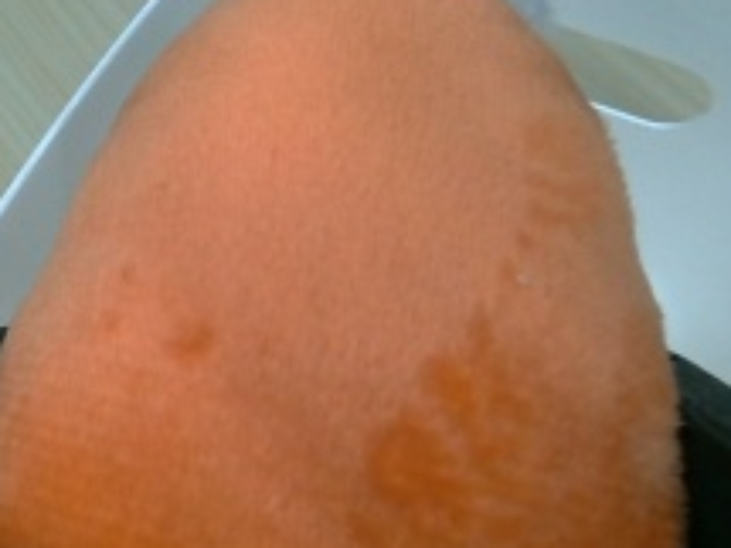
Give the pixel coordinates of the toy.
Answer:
(328, 379)

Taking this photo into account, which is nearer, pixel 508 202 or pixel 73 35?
pixel 508 202

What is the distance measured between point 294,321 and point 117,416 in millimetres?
16

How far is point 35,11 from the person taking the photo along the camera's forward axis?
355 millimetres

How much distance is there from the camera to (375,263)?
2.47 inches

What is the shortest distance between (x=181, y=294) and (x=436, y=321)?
2.1 cm

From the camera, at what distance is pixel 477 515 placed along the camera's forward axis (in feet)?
0.196

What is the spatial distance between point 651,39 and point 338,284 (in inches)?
7.51

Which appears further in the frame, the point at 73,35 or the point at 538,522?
the point at 73,35

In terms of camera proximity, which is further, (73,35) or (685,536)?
(73,35)

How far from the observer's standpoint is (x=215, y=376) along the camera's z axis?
58mm

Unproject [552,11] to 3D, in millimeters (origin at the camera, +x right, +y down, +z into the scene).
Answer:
(51, -73, 223)

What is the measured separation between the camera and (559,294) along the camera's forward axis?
0.066 meters

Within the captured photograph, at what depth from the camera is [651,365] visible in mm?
72

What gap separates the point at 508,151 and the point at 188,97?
1.17 inches

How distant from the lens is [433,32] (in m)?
0.074

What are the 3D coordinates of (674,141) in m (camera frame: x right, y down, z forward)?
(0.094, -0.041, 0.251)

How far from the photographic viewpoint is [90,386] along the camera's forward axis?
5.8 cm
